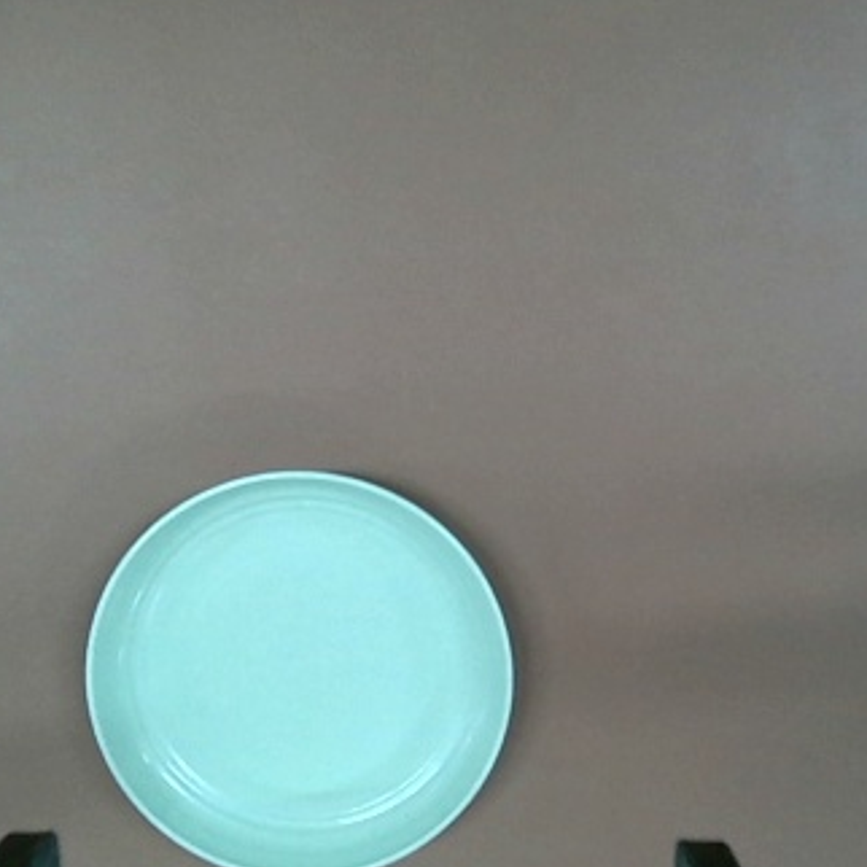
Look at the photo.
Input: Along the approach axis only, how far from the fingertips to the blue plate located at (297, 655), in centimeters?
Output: roughly 33.5 cm
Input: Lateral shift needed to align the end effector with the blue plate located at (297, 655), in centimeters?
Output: 5.8 cm to the left
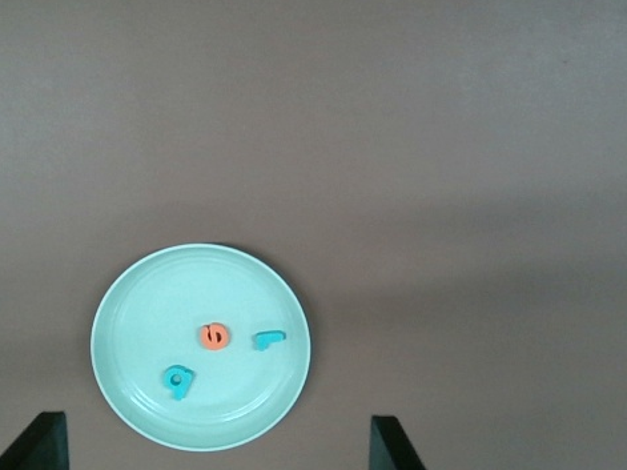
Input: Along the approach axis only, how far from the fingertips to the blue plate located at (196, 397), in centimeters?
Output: roughly 31.8 cm
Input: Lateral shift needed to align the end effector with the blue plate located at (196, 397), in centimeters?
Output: 4.5 cm to the left
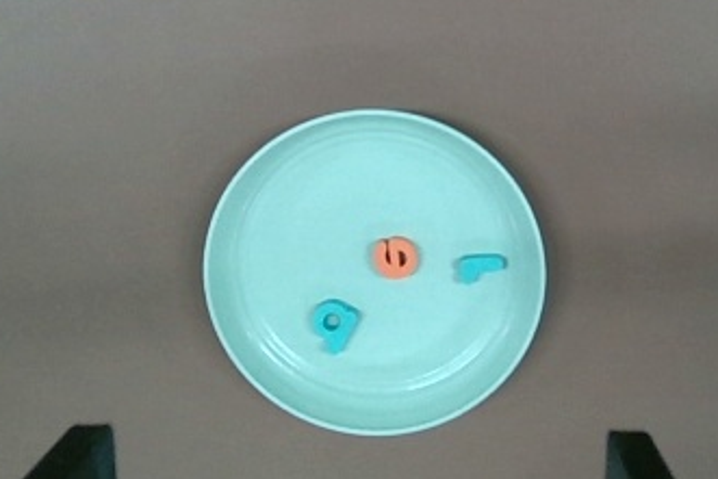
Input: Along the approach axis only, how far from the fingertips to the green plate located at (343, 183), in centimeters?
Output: roughly 33.3 cm
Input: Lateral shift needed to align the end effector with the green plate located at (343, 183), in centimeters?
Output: 3.3 cm to the left
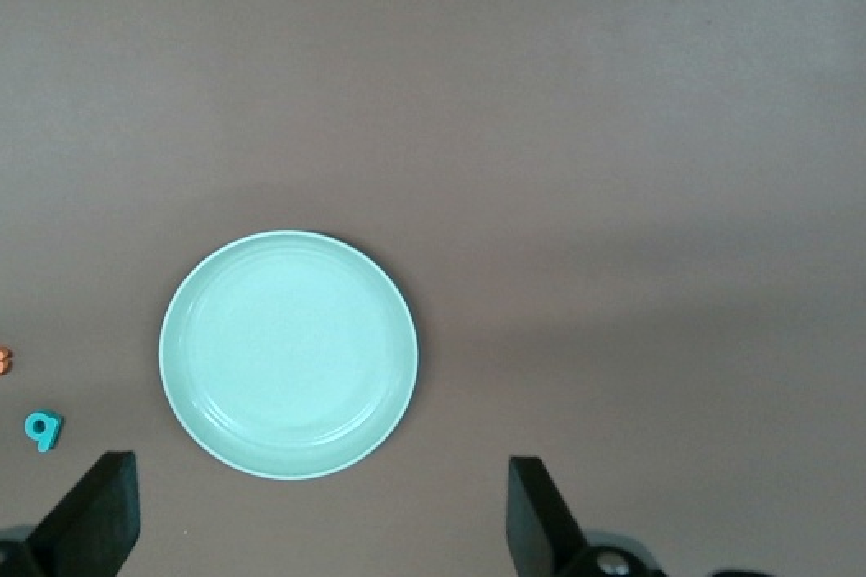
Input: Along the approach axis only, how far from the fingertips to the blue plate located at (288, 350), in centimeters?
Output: roughly 33.8 cm
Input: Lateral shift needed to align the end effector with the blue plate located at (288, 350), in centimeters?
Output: 5.2 cm to the left
